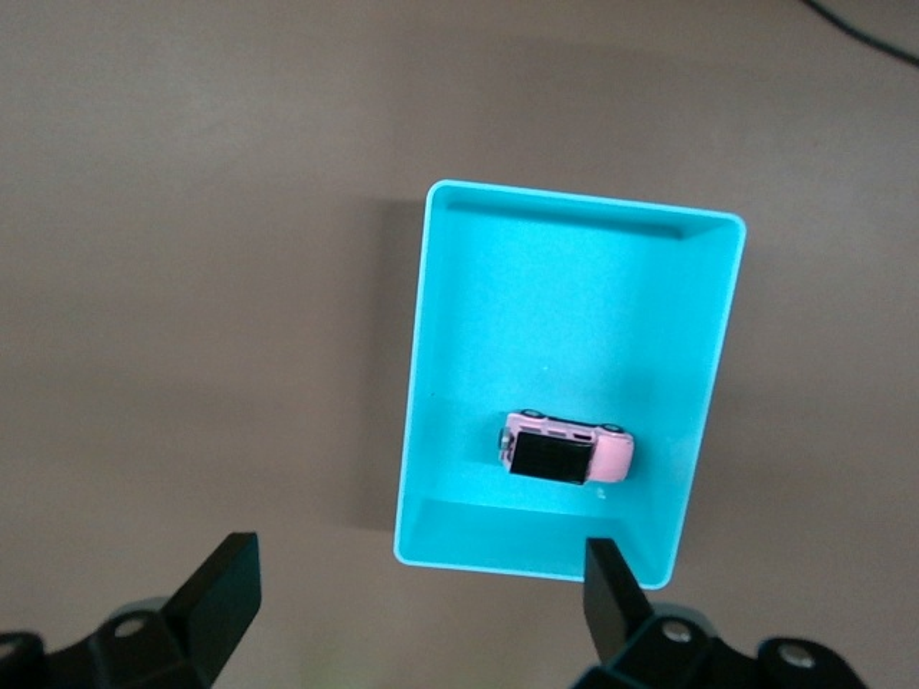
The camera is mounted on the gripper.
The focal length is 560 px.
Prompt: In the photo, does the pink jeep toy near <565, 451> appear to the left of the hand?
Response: no

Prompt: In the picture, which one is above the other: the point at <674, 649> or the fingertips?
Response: the fingertips

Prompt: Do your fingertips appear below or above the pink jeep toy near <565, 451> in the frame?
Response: below

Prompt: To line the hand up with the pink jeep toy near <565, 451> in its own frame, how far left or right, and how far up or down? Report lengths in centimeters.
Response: 10.6 right and 7.3 down

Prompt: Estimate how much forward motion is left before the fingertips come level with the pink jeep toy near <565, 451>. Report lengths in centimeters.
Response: 32.9

